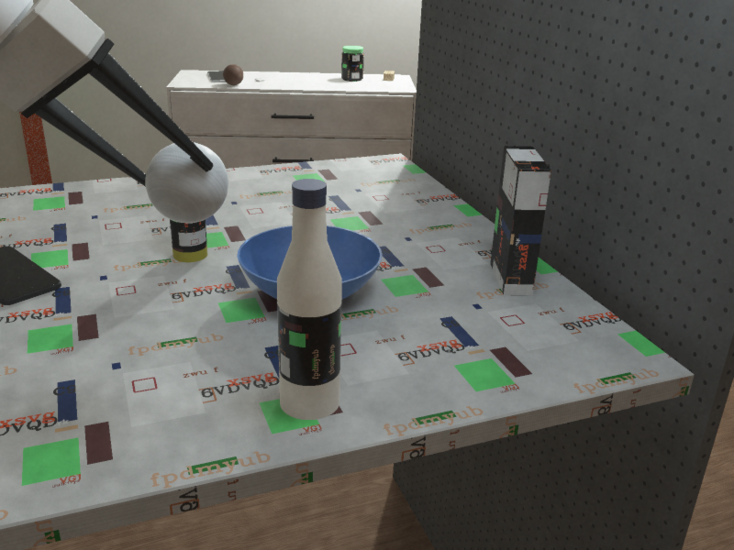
Looking at the surface at (497,289) and the ball located at (185,184), the camera sits closer to the ball located at (185,184).
Between the box located at (519,219) and the surface at (299,340), the lens is nearest to the surface at (299,340).
The bottle located at (309,311) lies at roughly 67.5 centimetres from the camera.
